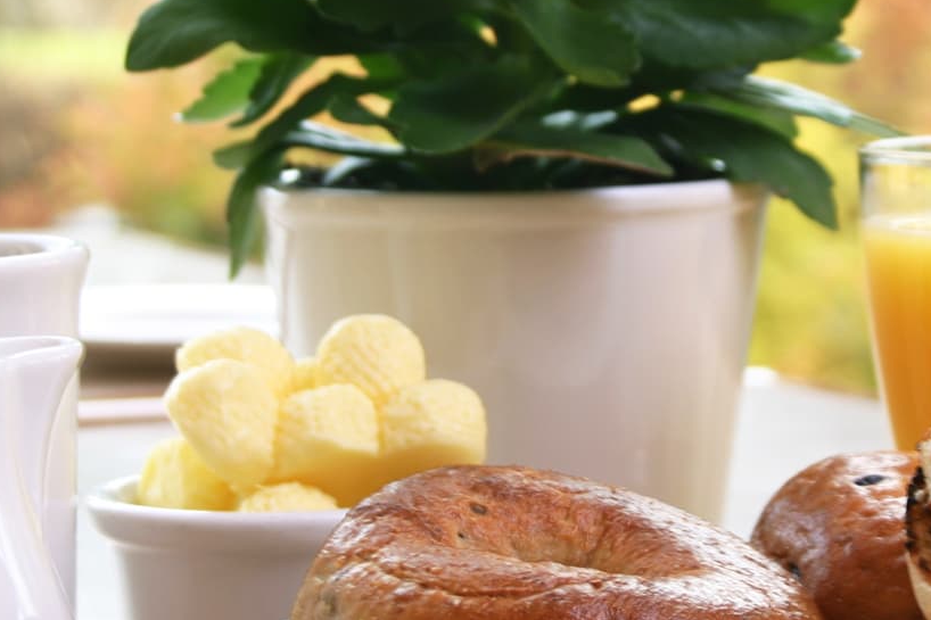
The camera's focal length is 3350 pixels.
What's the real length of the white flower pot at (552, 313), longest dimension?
Roughly 0.115 m.
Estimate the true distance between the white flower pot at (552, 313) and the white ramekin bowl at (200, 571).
Roughly 0.132 m.
